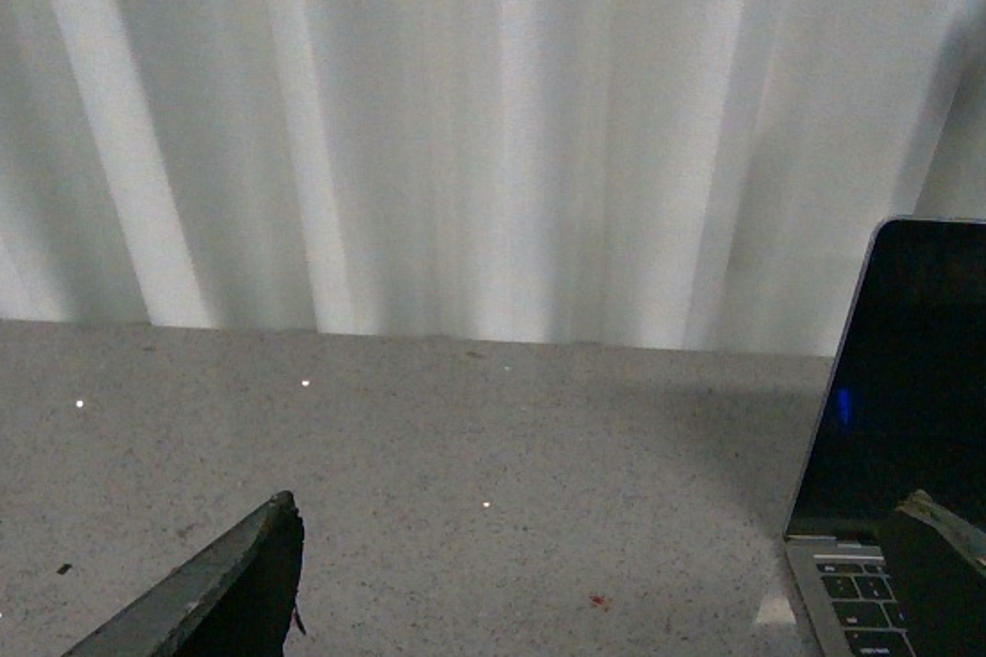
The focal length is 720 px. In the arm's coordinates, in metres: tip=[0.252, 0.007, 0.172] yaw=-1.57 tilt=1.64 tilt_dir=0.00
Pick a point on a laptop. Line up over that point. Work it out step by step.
Laptop: pixel (958, 412)
Where the gripper would land: below the image
Error right in the image ≈ 0.224 m
Error up in the image ≈ 0.246 m
Image right, in the arm's axes = (cos(yaw), sin(yaw)) = (cos(-1.57), sin(-1.57)) = (0.001, -1.000)
Image up, in the arm's axes = (-sin(yaw), cos(yaw)) = (1.000, 0.001)
Move = error right × image right + error up × image up = 0.224 × (0.001, -1.000) + 0.246 × (1.000, 0.001) = (0.246, -0.224) m
Target = tip + move = (0.252, 0.007) + (0.246, -0.224) = (0.498, -0.217) m
Length of the move = √(0.246² + (-0.224)²) = 0.333 m
Already lined up (within 0.02 m)? 0.333 ≥ 0.02, so no
